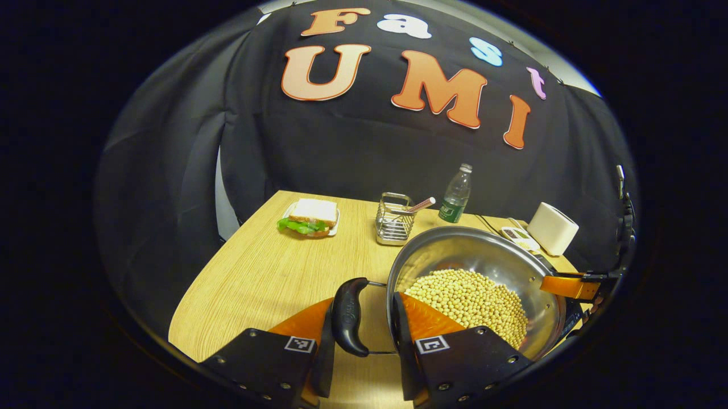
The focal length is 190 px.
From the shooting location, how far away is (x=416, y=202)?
732 millimetres

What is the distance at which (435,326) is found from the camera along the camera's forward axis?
78mm

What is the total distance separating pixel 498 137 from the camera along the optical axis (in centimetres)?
57.1

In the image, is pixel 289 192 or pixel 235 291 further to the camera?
pixel 289 192

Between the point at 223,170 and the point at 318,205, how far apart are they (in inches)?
20.94

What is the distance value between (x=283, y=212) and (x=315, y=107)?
43.4cm

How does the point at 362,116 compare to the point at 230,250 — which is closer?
the point at 230,250

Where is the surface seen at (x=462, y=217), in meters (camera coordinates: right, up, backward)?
(0.357, -0.041, -0.583)

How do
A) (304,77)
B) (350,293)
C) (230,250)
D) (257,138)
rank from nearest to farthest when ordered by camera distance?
(350,293) → (230,250) → (304,77) → (257,138)

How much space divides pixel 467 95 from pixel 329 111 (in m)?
0.540

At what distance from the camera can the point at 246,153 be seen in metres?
0.611

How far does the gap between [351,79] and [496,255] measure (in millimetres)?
703

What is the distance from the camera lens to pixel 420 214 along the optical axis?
22.18 inches

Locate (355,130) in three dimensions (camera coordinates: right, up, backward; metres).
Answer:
(-0.026, 0.308, -0.595)

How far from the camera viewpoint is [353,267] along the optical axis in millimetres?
325

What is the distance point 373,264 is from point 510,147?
0.822m

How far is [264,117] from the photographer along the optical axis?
0.552 metres

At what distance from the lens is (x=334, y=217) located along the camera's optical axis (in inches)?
15.80

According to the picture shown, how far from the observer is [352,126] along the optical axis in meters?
0.587

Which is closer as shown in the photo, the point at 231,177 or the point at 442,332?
the point at 442,332

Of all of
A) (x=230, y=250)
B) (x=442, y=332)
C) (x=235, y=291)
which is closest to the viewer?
(x=442, y=332)

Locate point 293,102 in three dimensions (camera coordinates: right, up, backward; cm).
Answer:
(-25.6, 43.8, -53.1)

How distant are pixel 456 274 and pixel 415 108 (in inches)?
23.84
